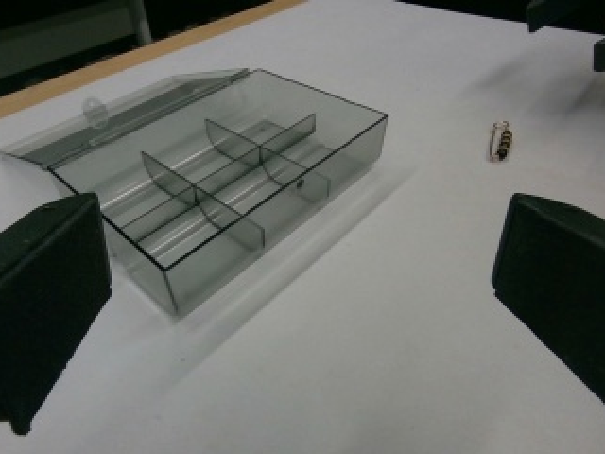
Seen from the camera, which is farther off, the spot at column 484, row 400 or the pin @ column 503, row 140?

pin @ column 503, row 140

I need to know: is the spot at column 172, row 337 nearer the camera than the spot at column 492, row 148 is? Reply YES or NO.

YES

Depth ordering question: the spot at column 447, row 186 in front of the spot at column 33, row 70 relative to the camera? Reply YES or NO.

YES

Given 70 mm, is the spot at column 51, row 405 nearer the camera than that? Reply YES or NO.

NO

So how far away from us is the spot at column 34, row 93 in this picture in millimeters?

439

